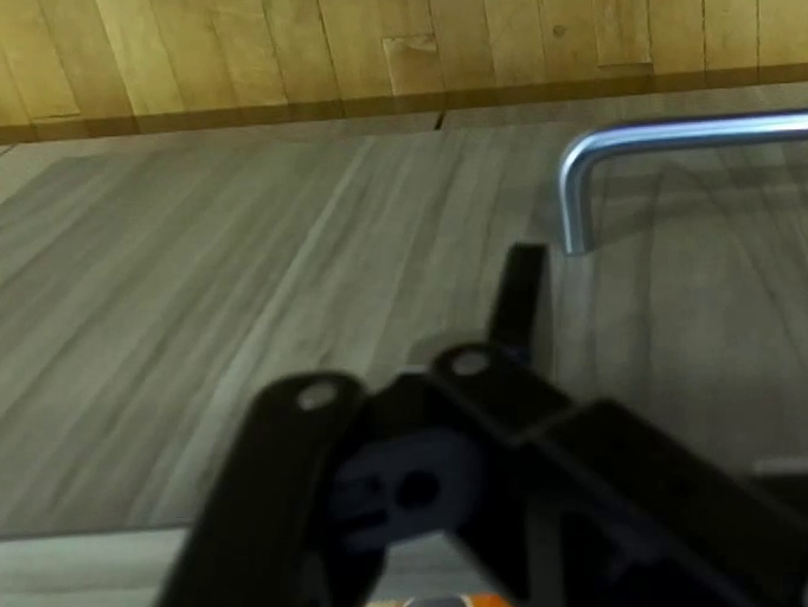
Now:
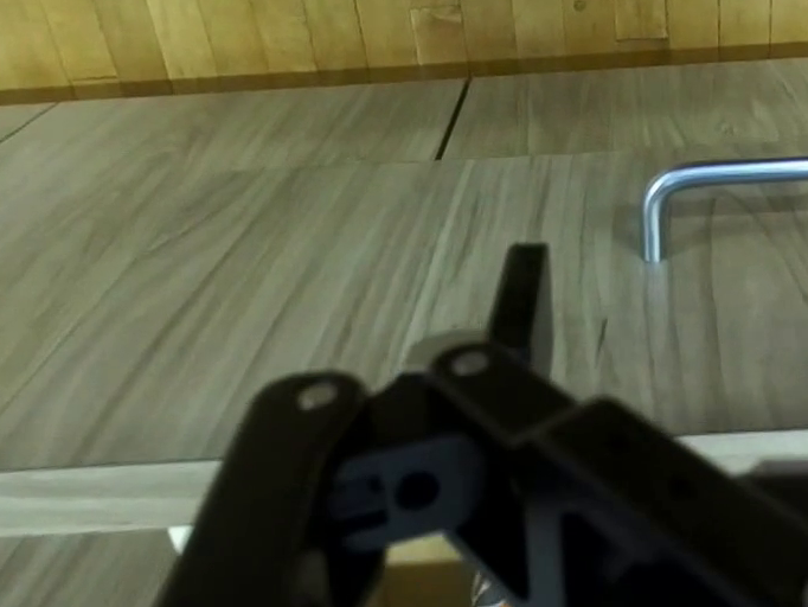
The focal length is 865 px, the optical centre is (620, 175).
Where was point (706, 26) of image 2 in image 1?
[691, 50]
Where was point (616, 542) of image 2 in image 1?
on the gripper
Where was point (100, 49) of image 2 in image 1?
[61, 86]
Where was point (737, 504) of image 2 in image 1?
on the gripper
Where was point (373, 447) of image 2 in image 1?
on the gripper
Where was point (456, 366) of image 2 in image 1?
on the gripper
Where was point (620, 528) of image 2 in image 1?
on the gripper
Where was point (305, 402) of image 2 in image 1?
on the gripper
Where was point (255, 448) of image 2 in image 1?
on the gripper
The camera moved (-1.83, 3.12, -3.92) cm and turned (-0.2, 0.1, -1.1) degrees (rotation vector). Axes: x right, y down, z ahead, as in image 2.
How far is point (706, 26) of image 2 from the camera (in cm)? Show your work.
Same point in image 1: (691, 50)
Lens distortion: small
Corrected for the turn = (691, 50) rotated by (0.2, -0.1, 1.1) degrees = (692, 48)
Disparity in y = 48 − 26 = 22 px
Pixels from centre = 48 − 175 = -127 px
Depth = (focal length × move down − pixels from centre × move ahead) / disparity = (865 × 3.12 − (-127) × (-3.92)) / 22 = (2698.8 − 497.84) / 22 = 2200.96 / 22 = 100.0 cm
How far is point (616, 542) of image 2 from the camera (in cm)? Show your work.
Same point in image 1: it moves with the camera, so can't triangulate
Depth by eye ≈ 8.3 cm
